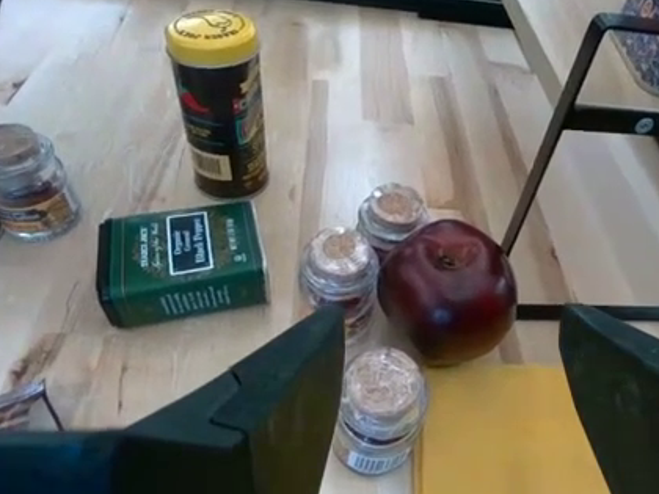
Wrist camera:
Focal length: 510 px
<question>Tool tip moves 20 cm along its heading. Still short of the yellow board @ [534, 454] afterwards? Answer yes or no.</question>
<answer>No.</answer>
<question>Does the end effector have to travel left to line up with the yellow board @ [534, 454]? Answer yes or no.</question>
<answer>No.</answer>
